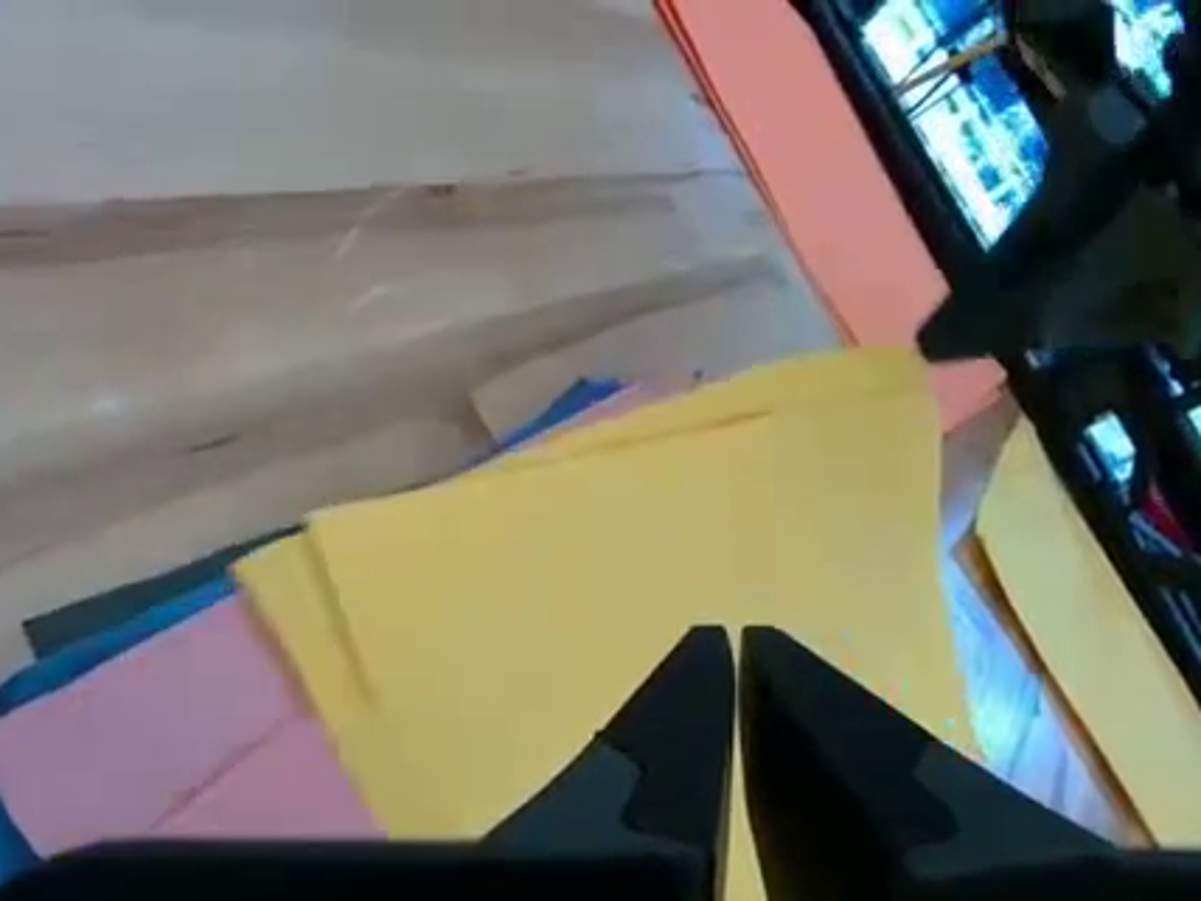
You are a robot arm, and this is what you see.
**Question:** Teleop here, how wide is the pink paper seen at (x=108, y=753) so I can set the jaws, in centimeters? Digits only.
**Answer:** 2.6

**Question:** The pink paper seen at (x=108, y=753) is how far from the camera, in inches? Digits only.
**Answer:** 5.7

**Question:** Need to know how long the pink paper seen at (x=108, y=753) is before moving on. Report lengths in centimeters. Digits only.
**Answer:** 4.9

